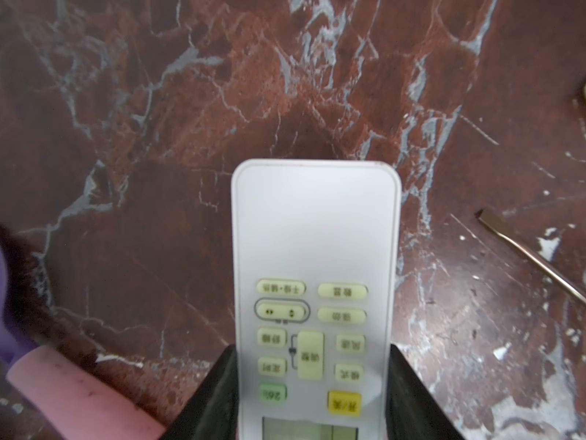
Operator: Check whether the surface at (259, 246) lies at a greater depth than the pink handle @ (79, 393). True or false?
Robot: False
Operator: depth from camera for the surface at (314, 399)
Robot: 9 cm
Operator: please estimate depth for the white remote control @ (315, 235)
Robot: 8 cm
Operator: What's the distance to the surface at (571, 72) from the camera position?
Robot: 9 cm
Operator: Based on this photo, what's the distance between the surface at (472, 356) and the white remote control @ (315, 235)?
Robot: 10 cm
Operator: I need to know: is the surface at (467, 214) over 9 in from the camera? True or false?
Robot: False
